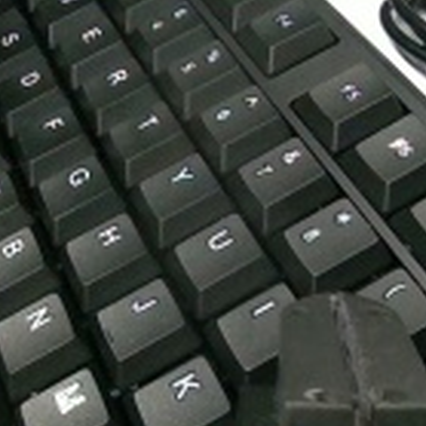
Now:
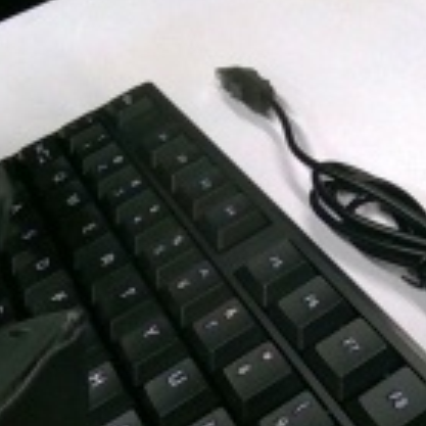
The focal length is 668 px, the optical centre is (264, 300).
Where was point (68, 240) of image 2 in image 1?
[63, 49]
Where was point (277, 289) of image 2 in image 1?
[353, 130]
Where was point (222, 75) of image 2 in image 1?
out of view
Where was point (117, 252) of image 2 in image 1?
[132, 69]
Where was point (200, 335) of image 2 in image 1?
[250, 185]
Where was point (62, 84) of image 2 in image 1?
out of view
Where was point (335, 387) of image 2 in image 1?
out of view
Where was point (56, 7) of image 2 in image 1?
out of view
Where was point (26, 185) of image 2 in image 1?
out of view
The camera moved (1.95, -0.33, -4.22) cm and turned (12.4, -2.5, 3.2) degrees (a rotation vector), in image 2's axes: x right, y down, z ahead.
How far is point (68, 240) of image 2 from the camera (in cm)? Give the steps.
In image 1: (63, 49)
Lens distortion: small
Corrected for the turn = (63, 49) rotated by (-12.4, 2.5, -3.2) degrees = (95, 216)
Parallax in x = 95 - 68 = 27 px
Pixels from centre = 95 - 264 = -169 px
Depth = (focal length * move right - pixels from centre * move ahead) / parallax = (668 * 1.95 - (-169) * (-4.22)) / 27 = (1302.6 - 713.18) / 27 = 589.42 / 27 = 21.8 cm
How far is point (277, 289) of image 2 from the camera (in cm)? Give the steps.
In image 1: (353, 130)
Lens distortion: small
Corrected for the turn = (353, 130) rotated by (-12.4, 2.5, -3.2) degrees = (374, 272)
Parallax in x = 374 - 277 = 97 px
Pixels from centre = 374 - 264 = 110 px
Depth = (focal length * move right - pixels from centre * move ahead) / parallax = (668 * 1.95 - 110 * (-4.22)) / 97 = (1302.6 - (-464.2)) / 97 = 1766.8 / 97 = 18.2 cm
